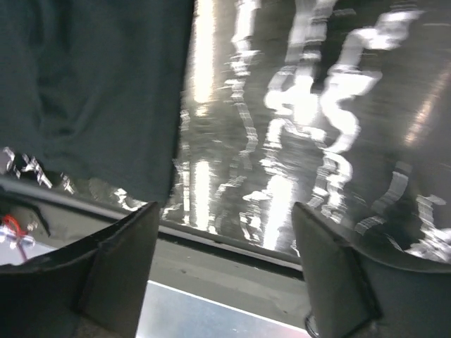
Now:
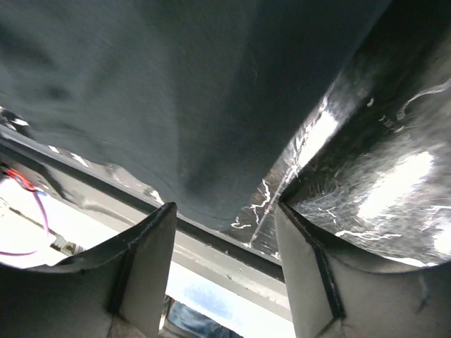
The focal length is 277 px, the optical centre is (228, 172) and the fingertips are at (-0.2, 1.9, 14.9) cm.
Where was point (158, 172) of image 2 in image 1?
[122, 172]
